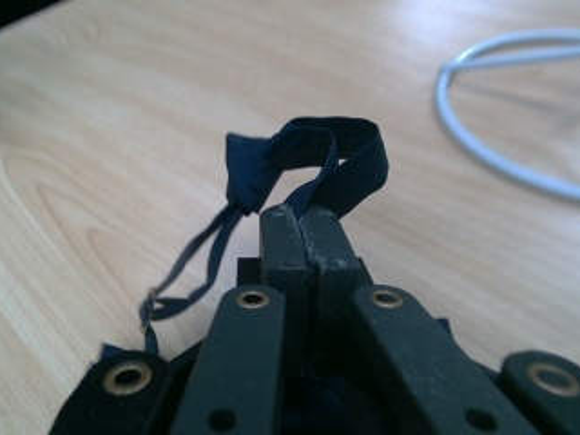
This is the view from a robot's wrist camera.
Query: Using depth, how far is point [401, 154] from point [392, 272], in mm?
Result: Somewhere around 66 millimetres.
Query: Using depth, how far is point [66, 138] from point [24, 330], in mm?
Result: Somewhere around 120 millimetres.
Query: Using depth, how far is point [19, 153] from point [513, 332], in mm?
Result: Somewhere around 252 millimetres.
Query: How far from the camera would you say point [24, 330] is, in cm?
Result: Close to 14.4 centimetres.
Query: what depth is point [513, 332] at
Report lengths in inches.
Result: 5.3 inches.
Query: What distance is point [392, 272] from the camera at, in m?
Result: Around 0.151 metres.
